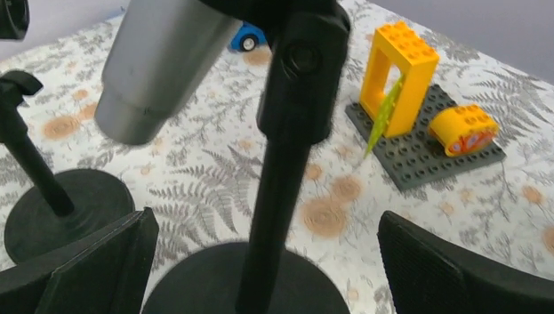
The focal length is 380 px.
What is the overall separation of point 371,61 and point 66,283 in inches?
14.98

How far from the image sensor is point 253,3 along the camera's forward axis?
0.101m

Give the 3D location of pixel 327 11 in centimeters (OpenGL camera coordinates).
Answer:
(1.3, 3.9, -10.3)

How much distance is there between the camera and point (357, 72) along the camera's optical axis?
513 mm

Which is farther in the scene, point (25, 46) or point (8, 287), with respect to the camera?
point (25, 46)

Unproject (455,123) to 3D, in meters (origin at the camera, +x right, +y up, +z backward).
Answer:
(0.176, 0.033, -0.378)

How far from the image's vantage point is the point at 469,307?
0.263 feet

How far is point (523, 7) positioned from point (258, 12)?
0.589m

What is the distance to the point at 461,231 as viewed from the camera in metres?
0.355

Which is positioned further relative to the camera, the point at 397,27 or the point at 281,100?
the point at 397,27

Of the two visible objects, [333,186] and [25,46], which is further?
[25,46]

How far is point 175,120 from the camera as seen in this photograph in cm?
44.3

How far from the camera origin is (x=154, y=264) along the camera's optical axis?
1.068 feet

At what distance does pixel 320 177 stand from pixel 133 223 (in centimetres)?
28.4

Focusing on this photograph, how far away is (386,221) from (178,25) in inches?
3.77

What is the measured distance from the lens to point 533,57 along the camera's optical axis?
562 mm

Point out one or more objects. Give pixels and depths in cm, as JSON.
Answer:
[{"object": "small blue toy car", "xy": [247, 36], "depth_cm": 52.1}]

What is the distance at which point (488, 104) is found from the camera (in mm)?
476
